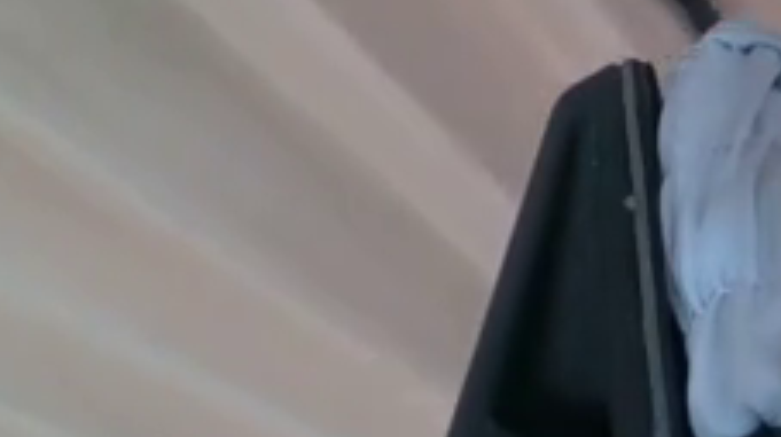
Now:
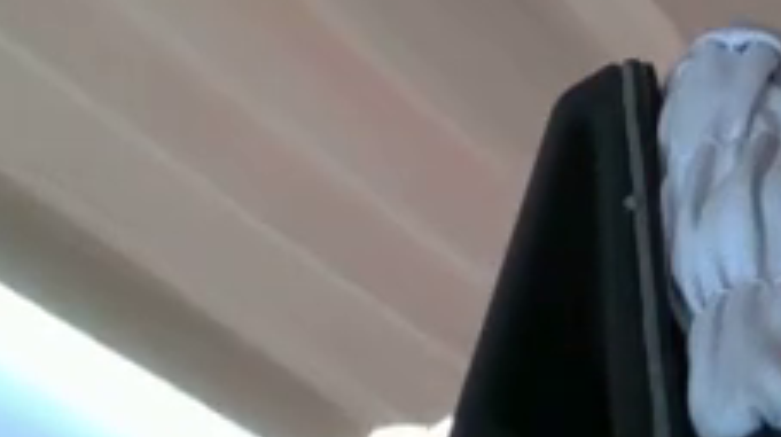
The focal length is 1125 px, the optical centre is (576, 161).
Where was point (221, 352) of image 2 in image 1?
out of view
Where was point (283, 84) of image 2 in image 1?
out of view
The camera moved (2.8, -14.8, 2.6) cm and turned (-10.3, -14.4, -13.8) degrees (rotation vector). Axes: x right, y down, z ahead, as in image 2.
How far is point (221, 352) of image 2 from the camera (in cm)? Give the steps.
Match in image 1: out of view, so can't triangulate
Depth ≈ 140.4 cm
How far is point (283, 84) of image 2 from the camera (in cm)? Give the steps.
Match in image 1: out of view, so can't triangulate
Depth ≈ 98.9 cm
